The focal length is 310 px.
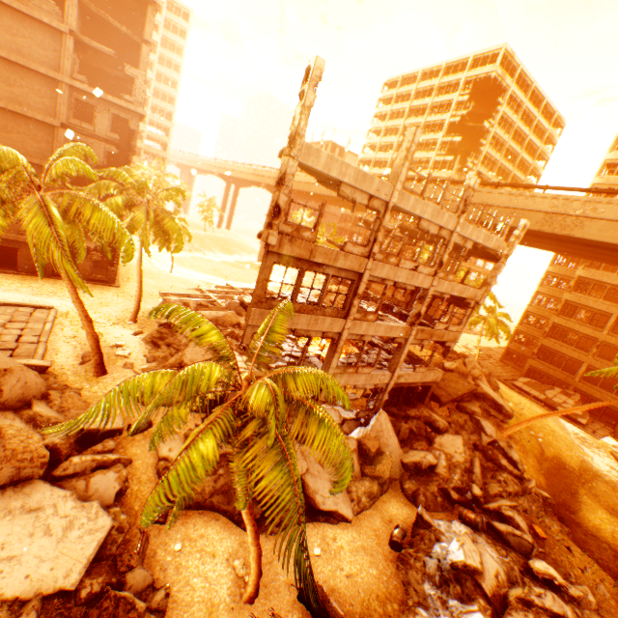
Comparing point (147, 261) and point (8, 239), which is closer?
point (8, 239)

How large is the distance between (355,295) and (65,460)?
1262 centimetres

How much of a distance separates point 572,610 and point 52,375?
23.6 m

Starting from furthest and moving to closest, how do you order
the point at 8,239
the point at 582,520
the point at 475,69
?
the point at 475,69
the point at 8,239
the point at 582,520

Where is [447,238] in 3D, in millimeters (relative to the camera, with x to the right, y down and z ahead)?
(7266, -3722, 16203)

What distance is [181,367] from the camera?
18109 millimetres

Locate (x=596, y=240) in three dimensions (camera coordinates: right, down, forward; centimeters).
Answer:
(2066, -490, 2222)

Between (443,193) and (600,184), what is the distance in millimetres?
40981

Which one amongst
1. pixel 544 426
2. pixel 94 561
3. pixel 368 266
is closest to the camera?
pixel 94 561

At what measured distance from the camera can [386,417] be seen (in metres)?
17.6

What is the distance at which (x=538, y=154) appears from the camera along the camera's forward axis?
60125 millimetres

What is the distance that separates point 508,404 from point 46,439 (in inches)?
1313

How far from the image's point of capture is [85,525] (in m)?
9.27

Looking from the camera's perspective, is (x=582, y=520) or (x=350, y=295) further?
(x=582, y=520)

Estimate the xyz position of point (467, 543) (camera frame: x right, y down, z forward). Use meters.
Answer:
(6.00, 8.84, 11.66)

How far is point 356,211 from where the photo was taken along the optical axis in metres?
66.2

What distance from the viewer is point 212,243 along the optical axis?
74750 mm

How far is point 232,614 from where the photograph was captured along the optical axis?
9000 millimetres

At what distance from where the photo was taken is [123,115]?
82.9ft

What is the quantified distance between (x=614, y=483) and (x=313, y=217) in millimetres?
66397

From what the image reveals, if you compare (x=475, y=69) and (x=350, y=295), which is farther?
(x=475, y=69)

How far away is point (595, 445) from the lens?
28.7 metres

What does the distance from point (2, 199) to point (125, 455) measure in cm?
1208
